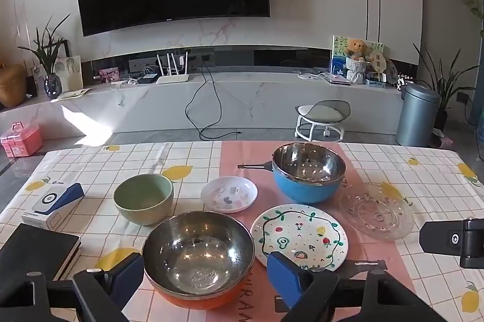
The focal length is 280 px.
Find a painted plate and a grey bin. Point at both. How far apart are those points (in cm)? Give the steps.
Painted plate: pixel (225, 194), depth ≈ 49.1 cm
Grey bin: pixel (420, 101), depth ≈ 119.5 cm
Offset across the image ≈ 135.3 cm
Depth offset = 119.5 - 49.1 = 70.4 cm
Straight-line distance = √(offset across the image² + depth offset²) = √(135.3² + 70.4²) = 152.5 cm
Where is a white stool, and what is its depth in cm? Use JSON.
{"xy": [325, 114], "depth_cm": 128.2}
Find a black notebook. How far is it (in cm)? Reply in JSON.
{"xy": [32, 249], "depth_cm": 37.0}
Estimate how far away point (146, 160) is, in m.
0.61
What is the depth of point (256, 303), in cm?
31.5
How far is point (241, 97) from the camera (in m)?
1.56
